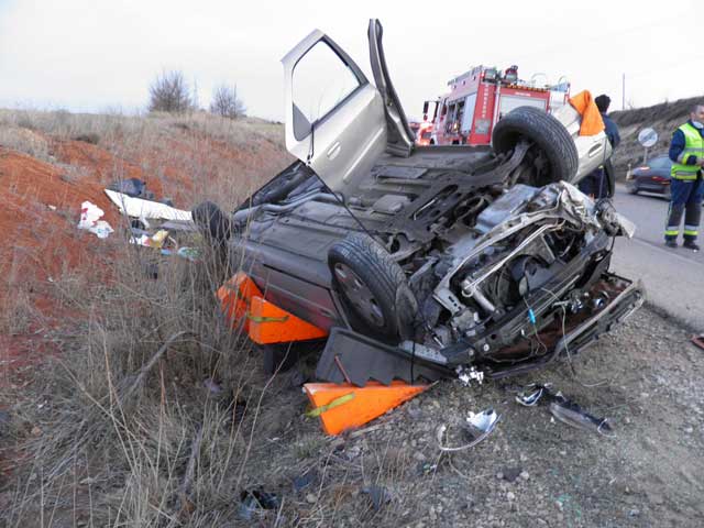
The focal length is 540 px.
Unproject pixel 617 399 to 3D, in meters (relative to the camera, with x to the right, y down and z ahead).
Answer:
(1.38, 0.70, 2.77)

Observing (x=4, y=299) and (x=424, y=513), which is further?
(x=4, y=299)

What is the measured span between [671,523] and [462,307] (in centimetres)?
119

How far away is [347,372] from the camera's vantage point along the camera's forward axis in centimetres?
272

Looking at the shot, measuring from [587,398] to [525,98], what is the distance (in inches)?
387

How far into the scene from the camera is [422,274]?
2.73 meters

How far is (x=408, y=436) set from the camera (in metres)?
2.65

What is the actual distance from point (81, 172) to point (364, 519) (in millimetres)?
8634

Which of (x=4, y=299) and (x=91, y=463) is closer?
(x=91, y=463)

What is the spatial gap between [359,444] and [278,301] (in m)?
1.26

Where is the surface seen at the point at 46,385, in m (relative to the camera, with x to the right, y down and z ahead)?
(-2.05, 0.82, 3.60)

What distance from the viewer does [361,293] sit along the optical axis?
8.75ft

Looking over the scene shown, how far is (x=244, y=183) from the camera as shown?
566 cm

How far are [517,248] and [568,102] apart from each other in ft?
4.68

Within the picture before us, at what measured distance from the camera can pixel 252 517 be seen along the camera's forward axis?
7.43ft

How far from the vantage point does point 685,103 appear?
68.8 ft

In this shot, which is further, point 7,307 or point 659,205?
point 659,205

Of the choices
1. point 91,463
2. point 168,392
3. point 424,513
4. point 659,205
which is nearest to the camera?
point 424,513

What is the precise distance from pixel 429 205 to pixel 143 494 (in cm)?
208

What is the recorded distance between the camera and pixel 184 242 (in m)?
4.18

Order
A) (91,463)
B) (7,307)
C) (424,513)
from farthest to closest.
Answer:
(7,307) → (91,463) → (424,513)

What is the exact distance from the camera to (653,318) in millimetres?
3850

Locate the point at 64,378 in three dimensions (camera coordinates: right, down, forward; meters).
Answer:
(-1.81, 0.72, 3.37)
